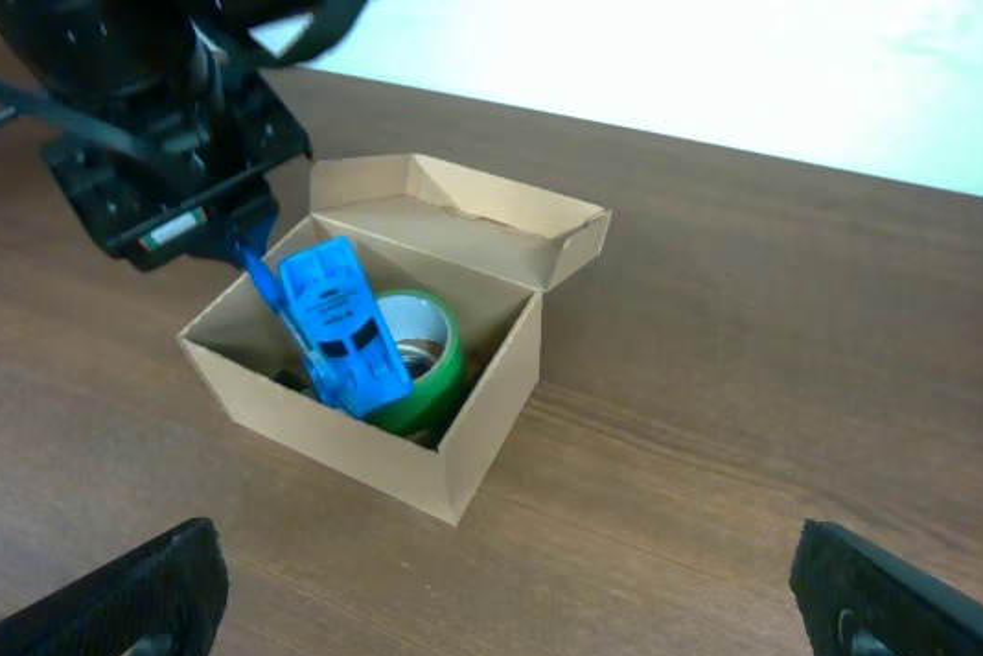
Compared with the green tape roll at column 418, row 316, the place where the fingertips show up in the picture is lower.
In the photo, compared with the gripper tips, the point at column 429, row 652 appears lower.
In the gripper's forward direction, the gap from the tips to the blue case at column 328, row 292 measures 11.7 inches.
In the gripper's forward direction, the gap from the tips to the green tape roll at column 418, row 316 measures 12.8 inches.
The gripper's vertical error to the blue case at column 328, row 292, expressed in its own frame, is 2.8 inches down.
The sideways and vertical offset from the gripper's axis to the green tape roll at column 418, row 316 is 2.8 inches left and 3.9 inches down.
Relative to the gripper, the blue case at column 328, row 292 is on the left.
